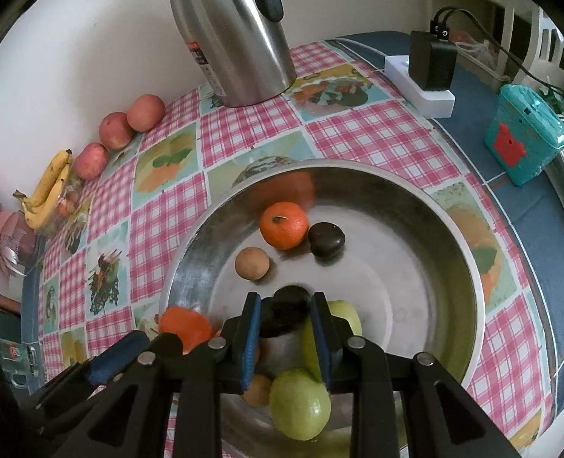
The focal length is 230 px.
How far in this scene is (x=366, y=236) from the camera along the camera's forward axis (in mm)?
168

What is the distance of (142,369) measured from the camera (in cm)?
5.9

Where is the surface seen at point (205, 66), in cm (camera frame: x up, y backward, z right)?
(20.9, -23.0, -9.7)

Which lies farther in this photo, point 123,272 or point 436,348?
point 123,272

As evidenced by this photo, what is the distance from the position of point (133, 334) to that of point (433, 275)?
0.22m

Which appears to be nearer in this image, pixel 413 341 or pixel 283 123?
pixel 413 341

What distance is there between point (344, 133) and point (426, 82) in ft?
0.38

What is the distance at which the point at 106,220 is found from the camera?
274mm

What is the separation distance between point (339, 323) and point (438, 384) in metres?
0.05

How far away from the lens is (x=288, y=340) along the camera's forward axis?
0.510ft

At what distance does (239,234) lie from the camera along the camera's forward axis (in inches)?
7.57

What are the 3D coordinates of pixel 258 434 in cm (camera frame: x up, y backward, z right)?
(-14.7, -11.7, -1.8)

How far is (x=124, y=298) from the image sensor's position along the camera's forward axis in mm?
211

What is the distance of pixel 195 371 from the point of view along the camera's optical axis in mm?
61

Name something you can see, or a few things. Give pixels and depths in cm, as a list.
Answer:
- drop may dent pears (299, 403): 10.4 cm

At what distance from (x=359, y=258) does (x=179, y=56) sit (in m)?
0.44

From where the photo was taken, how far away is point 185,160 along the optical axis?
26.4 cm

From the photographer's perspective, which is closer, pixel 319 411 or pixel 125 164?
pixel 319 411
